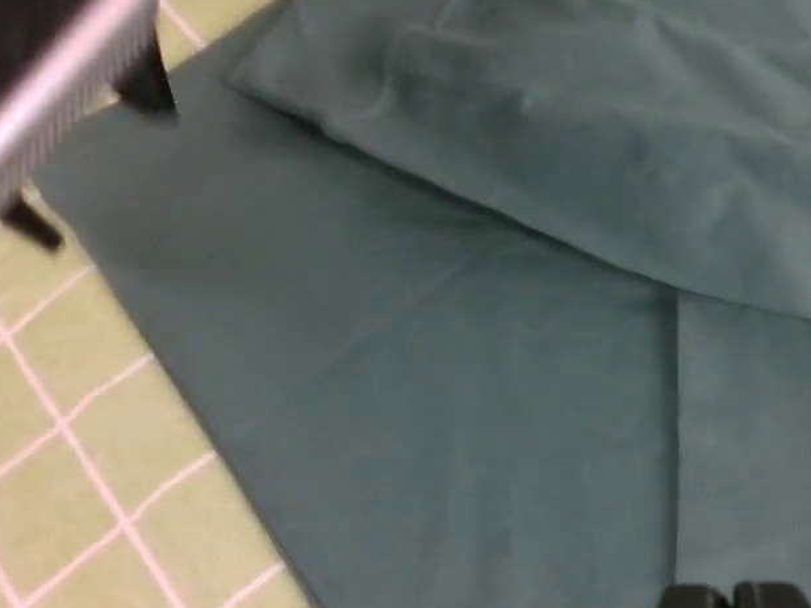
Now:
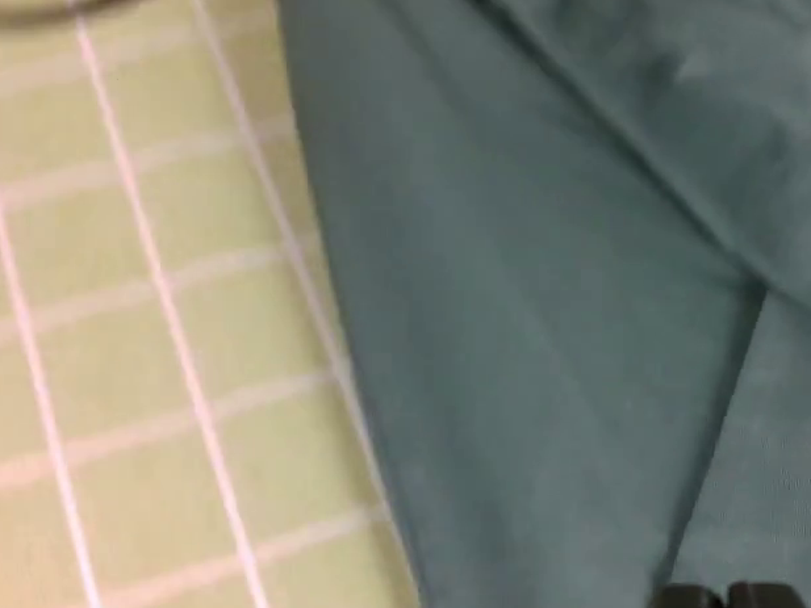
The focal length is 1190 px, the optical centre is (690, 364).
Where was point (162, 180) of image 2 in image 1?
[96, 426]
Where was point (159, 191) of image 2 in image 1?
[97, 437]
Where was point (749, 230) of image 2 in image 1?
[645, 243]
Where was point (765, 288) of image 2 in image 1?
[675, 295]
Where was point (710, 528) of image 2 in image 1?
[699, 560]
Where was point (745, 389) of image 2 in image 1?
[688, 404]
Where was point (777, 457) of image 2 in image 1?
[739, 460]
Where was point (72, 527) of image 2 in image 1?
out of view
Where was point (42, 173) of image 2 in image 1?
out of view
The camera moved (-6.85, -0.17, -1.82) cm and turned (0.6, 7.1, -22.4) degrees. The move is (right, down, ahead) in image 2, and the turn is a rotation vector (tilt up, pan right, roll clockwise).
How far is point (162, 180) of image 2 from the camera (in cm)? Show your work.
In image 1: (96, 426)
Lens distortion: small
With the camera's turn undone = (96, 426) rotated by (-0.6, -7.1, 22.4) degrees = (-77, 165)
Shift in x = -77 − 162 = -239 px
Pixels from centre = -77 − 690 = -767 px
Depth = (focal length × move right − pixels from centre × move ahead) ÷ shift = (1190 × (-6.85) − (-767) × (-1.82)) ÷ (-239) = (-8151.5 − 1395.94) ÷ (-239) = -9547.44 ÷ (-239) = 39.9 cm
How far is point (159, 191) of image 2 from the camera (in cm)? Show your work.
In image 1: (97, 437)
Lens distortion: small
With the camera's turn undone = (97, 437) rotated by (-0.6, -7.1, 22.4) degrees = (-80, 177)
Shift in x = -80 − 159 = -239 px
Pixels from centre = -80 − 690 = -770 px
Depth = (focal length × move right − pixels from centre × move ahead) ÷ shift = (1190 × (-6.85) − (-770) × (-1.82)) ÷ (-239) = (-8151.5 − 1401.4) ÷ (-239) = -9552.9 ÷ (-239) = 40.0 cm
